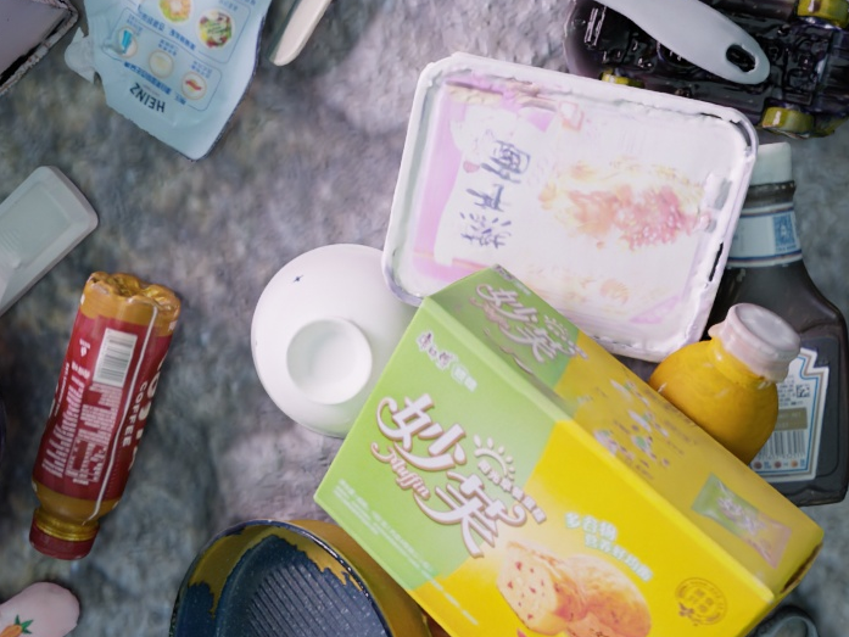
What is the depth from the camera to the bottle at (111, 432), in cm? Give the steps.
Edge pixels: (139, 279), (53, 558)
Physical size parallel to the image plane ≈ 17.7 cm
Apparent size = √((139 − 53)² + (558 − 279)²) = 292 px
Focal length ≈ 1120 px
Distance = focal length × physical size / apparent size = 1120 × 17.7 / 292 = 67.9 cm
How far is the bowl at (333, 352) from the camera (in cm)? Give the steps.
Edge pixels: (377, 249), (284, 413)
Physical size parallel to the image plane ≈ 10.8 cm
Apparent size = √((377 − 284)² + (413 − 249)²) = 189 px
Distance = focal length × physical size / apparent size = 1120 × 10.8 / 189 = 64.0 cm
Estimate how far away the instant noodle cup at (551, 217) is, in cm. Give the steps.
Edge pixels: (399, 169), (732, 240)
Physical size parallel to the image plane ≈ 18.2 cm
Apparent size = √((732 − 399)² + (240 − 169)²) = 340 px
Distance = focal length × physical size / apparent size = 1120 × 18.2 / 340 = 60.0 cm
